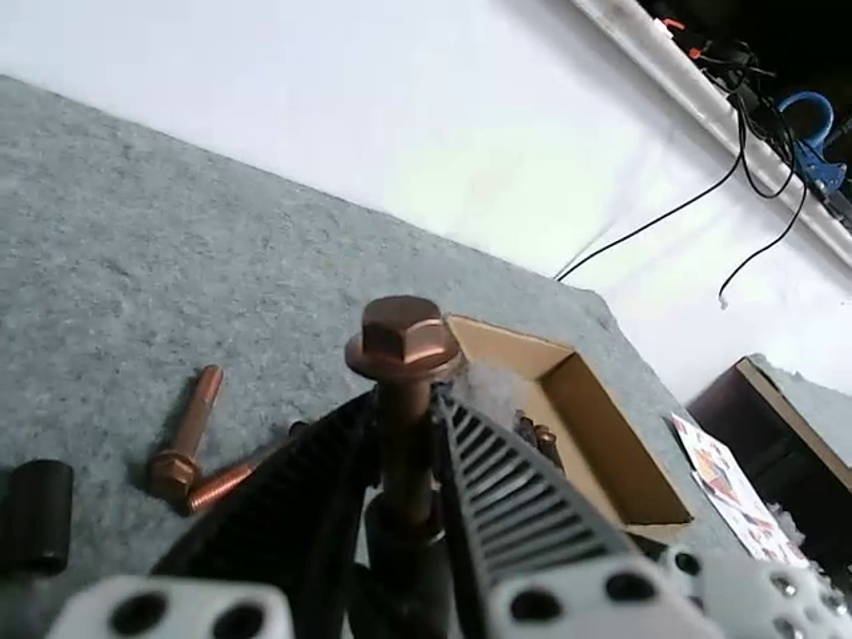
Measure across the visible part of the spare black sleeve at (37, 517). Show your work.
Real span ~ 3.6 cm
Edge pixels: (37, 459), (37, 574)
Span in pixels = 574 - 459 = 115 px
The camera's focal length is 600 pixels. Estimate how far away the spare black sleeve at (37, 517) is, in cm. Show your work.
Depth = focal length * real span / span in pixels = 600 * 3.6 / 115 = 18.8 cm
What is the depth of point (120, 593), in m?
0.073
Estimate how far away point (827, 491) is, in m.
1.158
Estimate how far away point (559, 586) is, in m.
0.076
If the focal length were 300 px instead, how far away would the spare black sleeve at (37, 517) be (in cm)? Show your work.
Depth = focal length * real span / span in pixels = 300 * 3.6 / 115 = 9.4 cm
